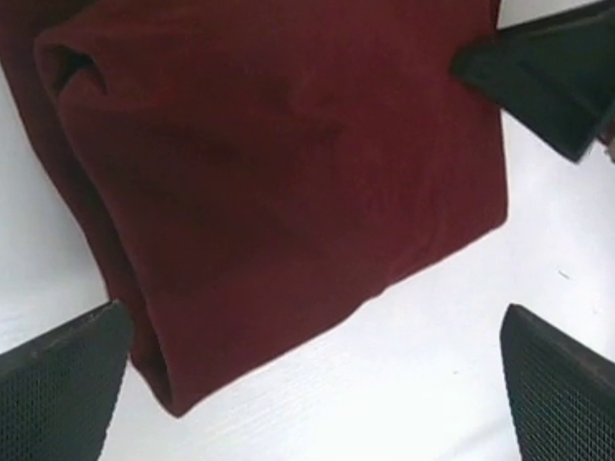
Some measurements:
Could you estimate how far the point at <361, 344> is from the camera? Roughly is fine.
around 388 mm
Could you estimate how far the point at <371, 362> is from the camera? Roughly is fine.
around 398 mm
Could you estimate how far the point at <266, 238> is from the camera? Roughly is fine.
around 279 mm
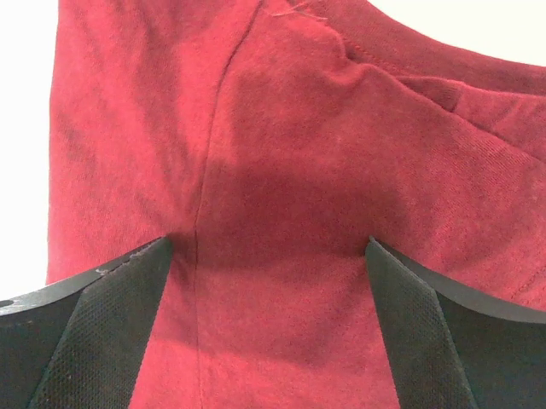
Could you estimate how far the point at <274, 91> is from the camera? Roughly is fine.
around 132 mm
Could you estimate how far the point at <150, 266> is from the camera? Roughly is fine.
around 127 mm
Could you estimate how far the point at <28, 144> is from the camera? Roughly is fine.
around 149 mm
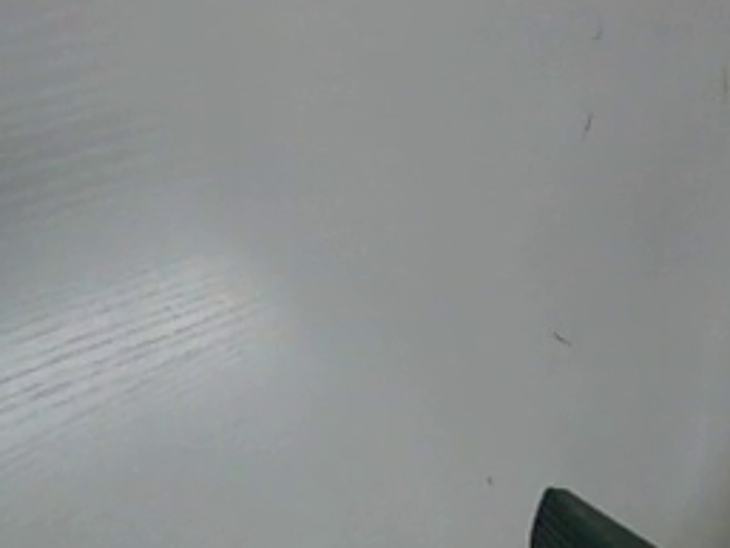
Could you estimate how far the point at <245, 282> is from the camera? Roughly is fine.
around 360 mm
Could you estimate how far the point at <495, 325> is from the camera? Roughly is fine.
around 473 mm
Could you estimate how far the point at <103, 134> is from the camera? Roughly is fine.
around 307 mm
